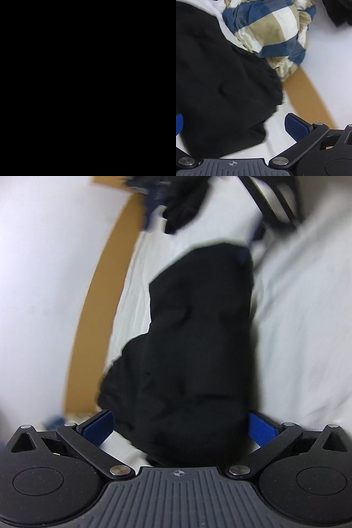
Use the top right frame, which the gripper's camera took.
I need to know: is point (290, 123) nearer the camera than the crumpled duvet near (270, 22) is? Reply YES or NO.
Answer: YES
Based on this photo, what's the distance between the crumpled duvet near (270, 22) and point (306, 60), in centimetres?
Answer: roughly 56 centimetres
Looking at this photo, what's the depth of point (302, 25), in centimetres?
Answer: roughly 108 centimetres
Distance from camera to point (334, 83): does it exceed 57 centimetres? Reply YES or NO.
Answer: YES
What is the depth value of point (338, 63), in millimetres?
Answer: roughly 1204 millimetres
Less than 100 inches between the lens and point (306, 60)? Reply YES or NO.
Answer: YES
